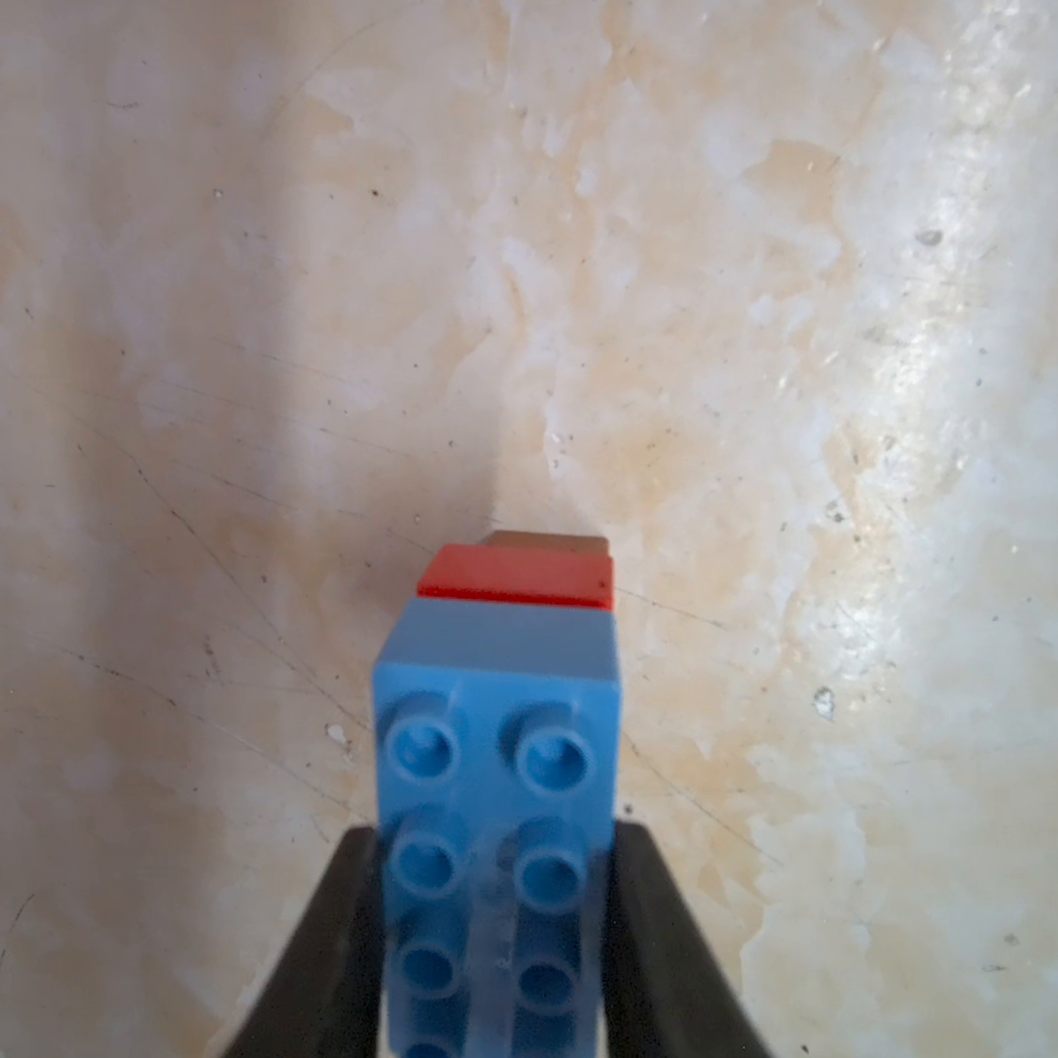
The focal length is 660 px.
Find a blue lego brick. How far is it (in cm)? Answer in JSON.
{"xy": [496, 677], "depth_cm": 8.0}
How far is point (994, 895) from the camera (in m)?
0.18
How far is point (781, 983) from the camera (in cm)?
20.1
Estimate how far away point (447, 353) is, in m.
0.17
